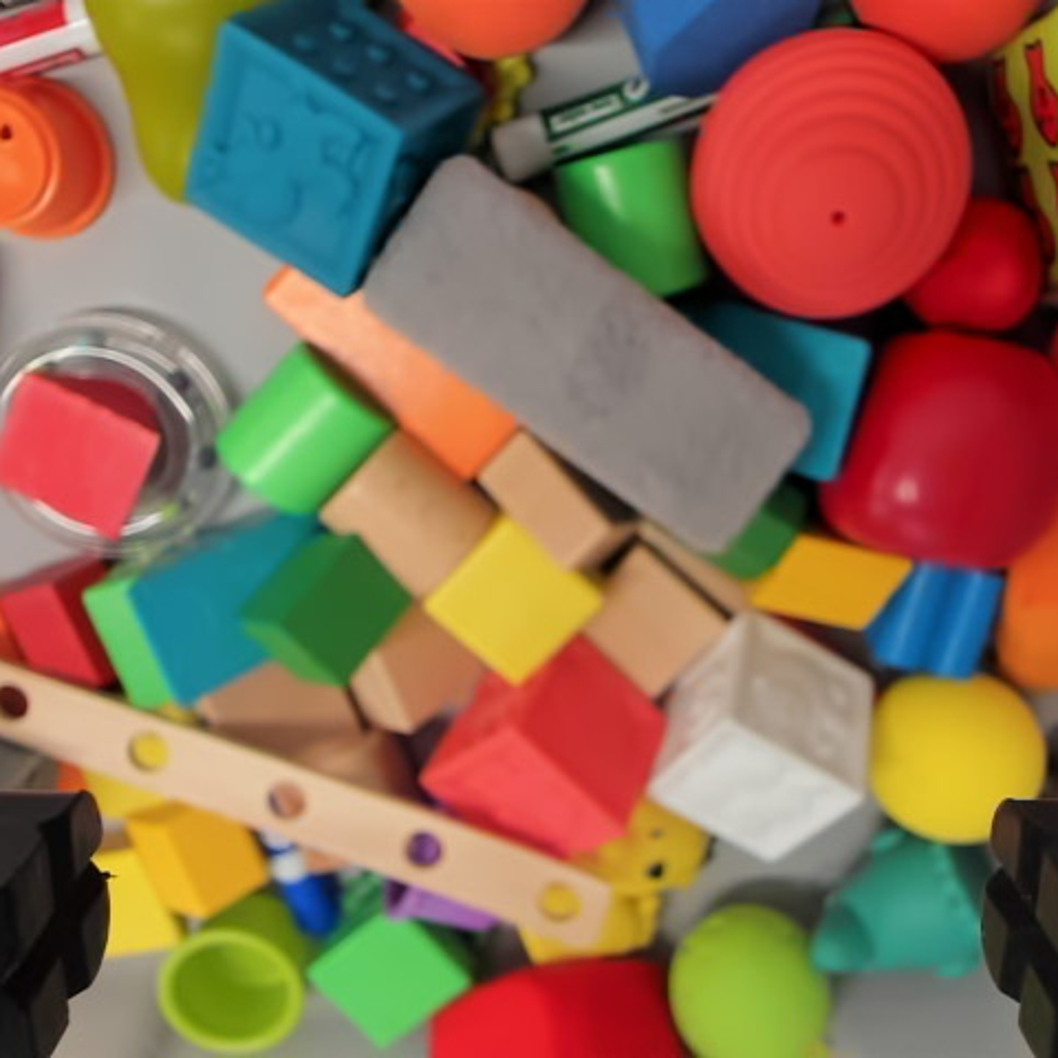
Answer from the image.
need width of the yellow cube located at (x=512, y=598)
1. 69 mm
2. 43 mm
2. 43 mm
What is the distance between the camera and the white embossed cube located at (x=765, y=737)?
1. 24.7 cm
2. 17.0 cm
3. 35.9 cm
3. 35.9 cm
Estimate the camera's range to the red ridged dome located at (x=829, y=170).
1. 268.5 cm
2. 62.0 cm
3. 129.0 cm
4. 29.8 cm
4. 29.8 cm
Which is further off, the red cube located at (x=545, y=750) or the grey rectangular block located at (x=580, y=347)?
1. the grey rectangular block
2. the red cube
2. the red cube
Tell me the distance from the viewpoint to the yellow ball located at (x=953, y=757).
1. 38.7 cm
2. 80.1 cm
1. 38.7 cm
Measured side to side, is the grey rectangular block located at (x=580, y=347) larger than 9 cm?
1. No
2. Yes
1. No
